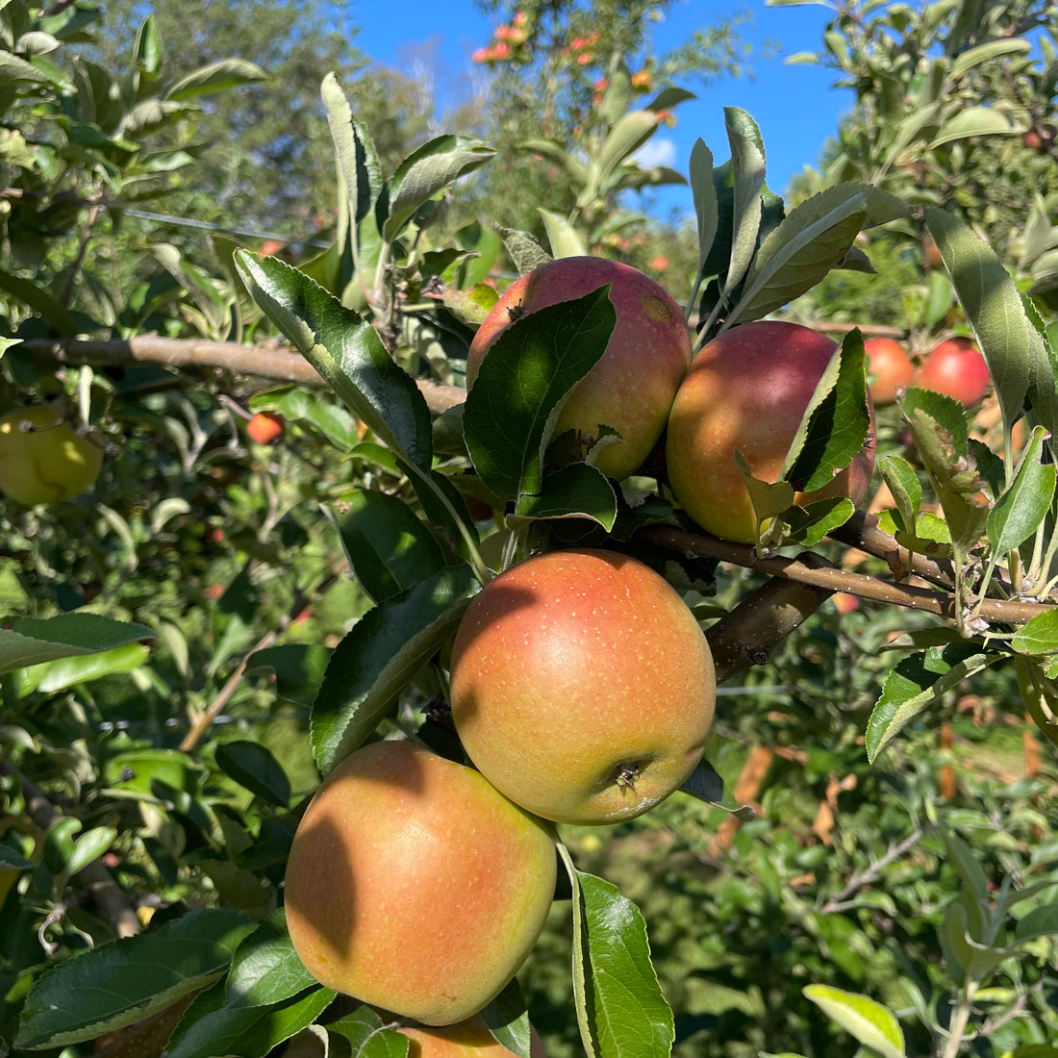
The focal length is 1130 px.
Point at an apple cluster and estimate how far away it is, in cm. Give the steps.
Pixel: (551, 669)
Endpoints: (380, 1006), (736, 327)
Size in pixels = sqrt((736 - 380)^2 + (1006 - 327)^2) = 767 px
Real size ≈ 20.6 cm
Depth = focal length * real size / size in pixels = 1130 * 20.6 / 767 = 30.3 cm
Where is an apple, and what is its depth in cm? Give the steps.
Pixel: (415, 884)
Endpoints: (340, 765), (490, 1000)
Size in pixels = sqrt((490 - 340)^2 + (1000 - 765)^2) = 279 px
Real size ≈ 7.5 cm
Depth = focal length * real size / size in pixels = 1130 * 7.5 / 279 = 30.4 cm
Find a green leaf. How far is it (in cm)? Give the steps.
Pixel: (129, 980)
Endpoints: (14, 1041), (247, 922)
Size in pixels = sqrt((247 - 14)^2 + (1041 - 922)^2) = 262 px
Real size ≈ 7.6 cm
Depth = focal length * real size / size in pixels = 1130 * 7.6 / 262 = 32.8 cm
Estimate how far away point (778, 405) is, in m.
0.30
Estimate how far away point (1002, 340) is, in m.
0.31
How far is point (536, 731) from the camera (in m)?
0.29
